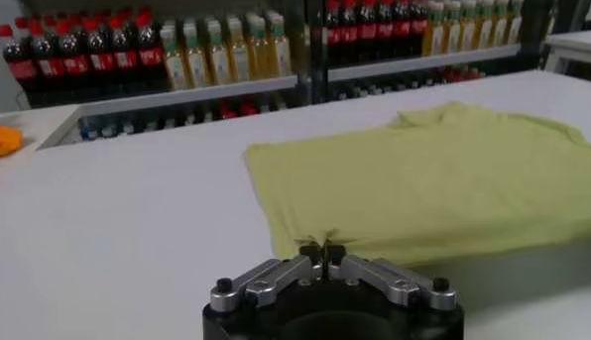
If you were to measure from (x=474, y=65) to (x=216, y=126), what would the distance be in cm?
146.1

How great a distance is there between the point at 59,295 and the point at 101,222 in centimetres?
11.0

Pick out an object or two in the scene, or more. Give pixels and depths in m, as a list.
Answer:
- shirt (440, 182): 0.429 m

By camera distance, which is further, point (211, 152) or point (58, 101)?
point (58, 101)

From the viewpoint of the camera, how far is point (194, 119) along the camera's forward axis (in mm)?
1274

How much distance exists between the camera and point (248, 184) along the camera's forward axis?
0.464 m

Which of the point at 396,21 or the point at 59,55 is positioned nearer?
the point at 59,55

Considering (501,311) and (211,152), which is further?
(211,152)

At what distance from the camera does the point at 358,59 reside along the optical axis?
4.028 ft

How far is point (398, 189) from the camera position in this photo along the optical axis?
423mm

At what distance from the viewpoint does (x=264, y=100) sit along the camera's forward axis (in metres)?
1.359

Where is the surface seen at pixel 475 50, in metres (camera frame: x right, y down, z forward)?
(0.740, -0.492, 1.321)

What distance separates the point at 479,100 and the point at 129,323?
0.725 metres

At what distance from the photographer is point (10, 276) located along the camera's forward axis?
1.127ft

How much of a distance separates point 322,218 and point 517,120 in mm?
441

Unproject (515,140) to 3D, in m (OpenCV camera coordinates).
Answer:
(0.356, -0.048, 0.519)

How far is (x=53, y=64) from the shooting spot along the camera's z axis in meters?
0.980

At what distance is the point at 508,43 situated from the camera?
1.346 meters
